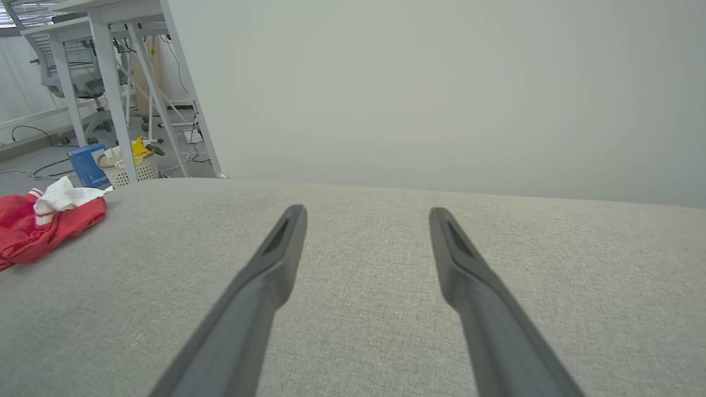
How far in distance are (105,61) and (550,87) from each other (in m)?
1.34

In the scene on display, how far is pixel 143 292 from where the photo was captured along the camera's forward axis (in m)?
0.31

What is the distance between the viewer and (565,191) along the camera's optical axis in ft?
1.97

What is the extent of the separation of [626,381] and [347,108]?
60.2 centimetres

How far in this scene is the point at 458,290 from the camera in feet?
0.26

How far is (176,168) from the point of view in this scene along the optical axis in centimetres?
169.5

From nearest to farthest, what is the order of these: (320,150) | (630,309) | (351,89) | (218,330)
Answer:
(218,330) < (630,309) < (351,89) < (320,150)

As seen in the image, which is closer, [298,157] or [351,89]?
[351,89]

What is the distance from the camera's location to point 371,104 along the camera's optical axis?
0.65 meters

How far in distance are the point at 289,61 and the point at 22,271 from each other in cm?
55.9

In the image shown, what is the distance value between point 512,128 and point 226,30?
25.47 inches

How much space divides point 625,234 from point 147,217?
618 millimetres

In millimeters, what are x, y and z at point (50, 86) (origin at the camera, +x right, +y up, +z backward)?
(-2200, 815, -2124)

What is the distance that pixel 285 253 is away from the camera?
3.50 inches

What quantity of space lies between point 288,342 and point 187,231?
0.789 feet

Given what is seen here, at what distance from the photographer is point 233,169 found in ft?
2.92

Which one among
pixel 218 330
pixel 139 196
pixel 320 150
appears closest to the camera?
pixel 218 330

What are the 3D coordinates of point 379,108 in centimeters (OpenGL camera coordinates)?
(5.6, 19.1, -64.5)

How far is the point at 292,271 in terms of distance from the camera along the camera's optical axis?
0.301ft

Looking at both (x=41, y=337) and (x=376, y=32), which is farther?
(x=376, y=32)

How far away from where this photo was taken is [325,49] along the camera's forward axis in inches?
24.42

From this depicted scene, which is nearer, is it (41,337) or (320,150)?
(41,337)

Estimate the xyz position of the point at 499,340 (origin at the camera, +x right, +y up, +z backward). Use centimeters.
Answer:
(3.0, -2.9, -6.3)
